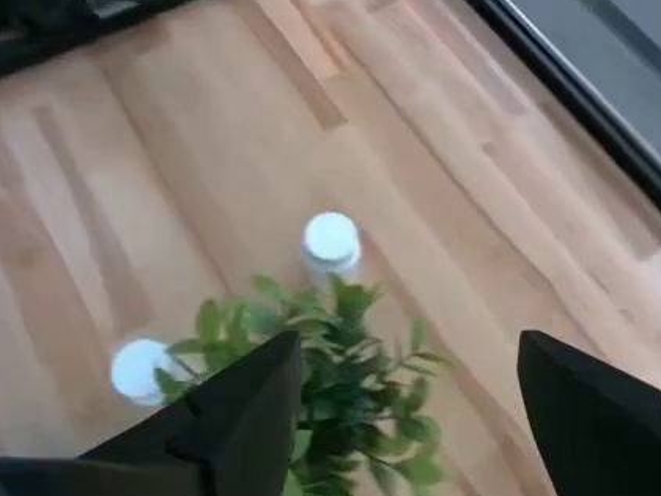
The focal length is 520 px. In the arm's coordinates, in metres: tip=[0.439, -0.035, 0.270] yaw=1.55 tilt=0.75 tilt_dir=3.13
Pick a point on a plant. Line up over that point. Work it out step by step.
Plant: at (364, 425)
Spot straight below the gripper: (393, 438)
Gap right in the image ≈ -0.016 m
Gap up in the image ≈ 0.005 m
Image right, in the arm's axes = (cos(yaw), sin(yaw)) = (cos(1.55), sin(1.55)) = (0.021, 1.000)
Image up, in the arm's axes = (-sin(yaw), cos(yaw)) = (-1.000, 0.021)
Move = gap right × image right + gap up × image up = -0.016 × (0.021, 1.000) + 0.005 × (-1.000, 0.021) = (-0.005, -0.016) m
Target = tip + move = (0.439, -0.035) + (-0.005, -0.016) = (0.434, -0.051) m
Length of the move = √((-0.005)² + (-0.016)²) = 0.017 m
Lined up to begin with (within 0.02 m)? 0.017 < 0.02, so yes
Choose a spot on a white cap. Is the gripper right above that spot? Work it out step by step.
White cap: at (140, 358)
Spot straight below the gripper: (393, 438)
Gap right in the image ≈ -0.153 m
Gap up in the image ≈ 0.047 m
Image right, in the arm's axes = (cos(yaw), sin(yaw)) = (cos(1.55), sin(1.55)) = (0.021, 1.000)
Image up, in the arm's axes = (-sin(yaw), cos(yaw)) = (-1.000, 0.021)
Move = gap right × image right + gap up × image up = -0.153 × (0.021, 1.000) + 0.047 × (-1.000, 0.021) = (-0.050, -0.152) m
Target = tip + move = (0.439, -0.035) + (-0.050, -0.152) = (0.389, -0.187) m
Length of the move = √((-0.050)² + (-0.152)²) = 0.160 m
Lined up (within 0.02 m)? 0.160 ≥ 0.02, so no
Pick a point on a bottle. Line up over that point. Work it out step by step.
Bottle: at (332, 248)
Spot straight below the gripper: (393, 438)
Gap right in the image ≈ -0.039 m
Gap up in the image ≈ 0.123 m
Image right, in the arm's axes = (cos(yaw), sin(yaw)) = (cos(1.55), sin(1.55)) = (0.021, 1.000)
Image up, in the arm's axes = (-sin(yaw), cos(yaw)) = (-1.000, 0.021)
Move = gap right × image right + gap up × image up = -0.039 × (0.021, 1.000) + 0.123 × (-1.000, 0.021) = (-0.124, -0.036) m
Target = tip + move = (0.439, -0.035) + (-0.124, -0.036) = (0.315, -0.071) m
Length of the move = √((-0.124)² + (-0.036)²) = 0.129 m
Lined up to begin with (within 0.02 m)? 0.129 ≥ 0.02, so no
